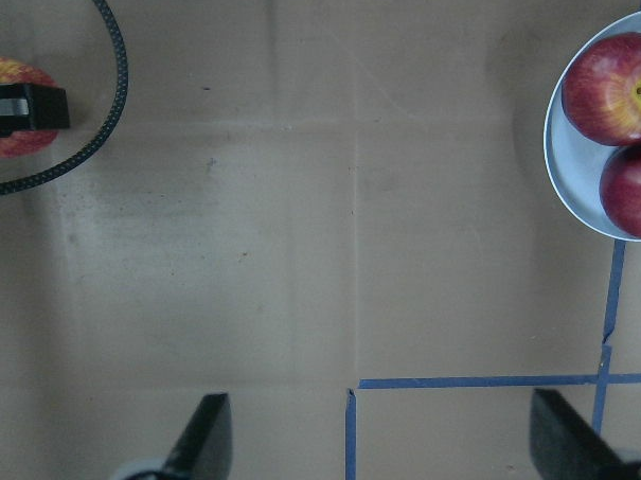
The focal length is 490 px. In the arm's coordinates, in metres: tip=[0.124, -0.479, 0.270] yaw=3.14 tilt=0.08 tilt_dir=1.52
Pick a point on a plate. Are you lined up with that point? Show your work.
Plate: pixel (575, 159)
Where the gripper would land: (357, 238)
Gap right in the image ≈ 0.182 m
Gap up in the image ≈ 0.066 m
Image right, in the arm's axes = (cos(yaw), sin(yaw)) = (cos(3.14), sin(3.14)) = (-1.000, 0.002)
Image up, in the arm's axes = (-sin(yaw), cos(yaw)) = (-0.002, -1.000)
Move = gap right × image right + gap up × image up = 0.182 × (-1.000, 0.002) + 0.066 × (-0.002, -1.000) = (-0.182, -0.066) m
Goal = tip + move = (0.124, -0.479) + (-0.182, -0.066) = (-0.058, -0.545) m
Length of the move = √((-0.182)² + (-0.066)²) = 0.194 m
Lined up (within 0.02 m)? 0.194 ≥ 0.02, so no
